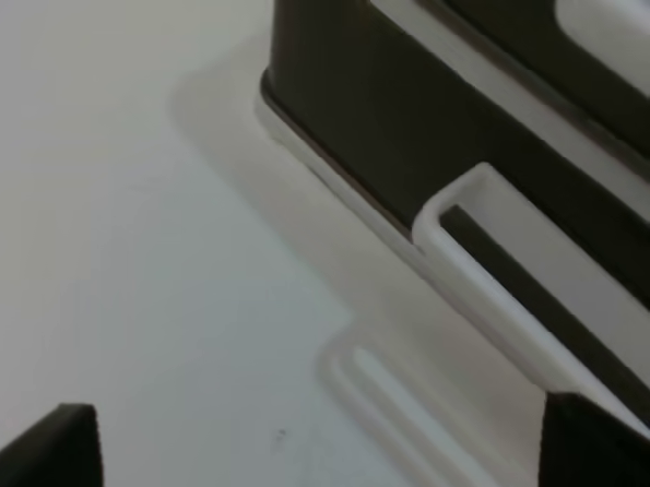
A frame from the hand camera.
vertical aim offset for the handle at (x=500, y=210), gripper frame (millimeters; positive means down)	-8
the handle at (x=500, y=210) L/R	right
